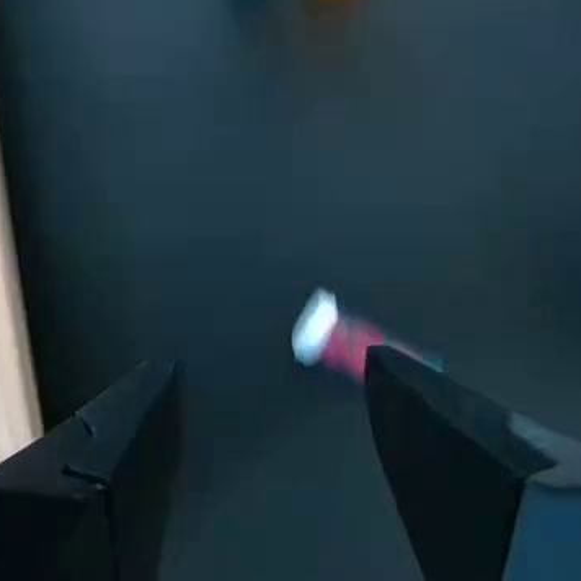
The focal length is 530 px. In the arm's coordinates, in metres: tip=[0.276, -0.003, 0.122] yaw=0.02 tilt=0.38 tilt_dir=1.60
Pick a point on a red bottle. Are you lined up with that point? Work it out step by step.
Red bottle: pixel (346, 340)
Where the gripper would land: (259, 330)
Error right in the picture ≈ 0.041 m
Error up in the picture ≈ -0.005 m
Picture right, in the arm's axes = (cos(yaw), sin(yaw)) = (cos(0.02), sin(0.02)) = (1.000, 0.020)
Picture up, in the arm's axes = (-sin(yaw), cos(yaw)) = (-0.020, 1.000)
Move = error right × picture right + error up × picture up = 0.041 × (1.000, 0.020) + (-0.005) × (-0.020, 1.000) = (0.041, -0.004) m
Target = tip + move = (0.276, -0.003) + (0.041, -0.004) = (0.317, -0.007) m
Length of the move = √(0.041² + (-0.004)²) = 0.041 m
Lined up (within 0.02 m)? 0.041 ≥ 0.02, so no
